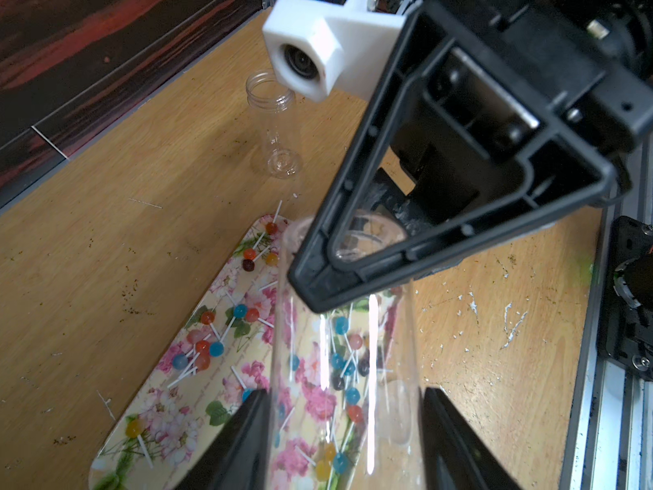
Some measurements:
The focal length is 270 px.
**Question:** How far is the spot at pixel [225, 325] from me, looking through this camera in inches?
**Answer:** approx. 12.0 in

**Question:** How far are the spot at pixel [467, 383] and the spot at pixel [152, 295] from each other in inches?
**Answer:** approx. 14.2 in

**Question:** How distant is the spot at pixel [468, 376] from the spot at pixel [49, 209] in inches?
**Answer:** approx. 21.6 in

**Question:** If I'm looking through this camera, how far away is the spot at pixel [450, 459] in inches?
**Answer:** approx. 2.6 in

**Question:** How far does the spot at pixel [49, 209] lie from the point of view of this shot in inches?
**Answer:** approx. 14.9 in

**Question:** The spot at pixel [468, 376] — depth in inches?
**Answer:** approx. 11.2 in

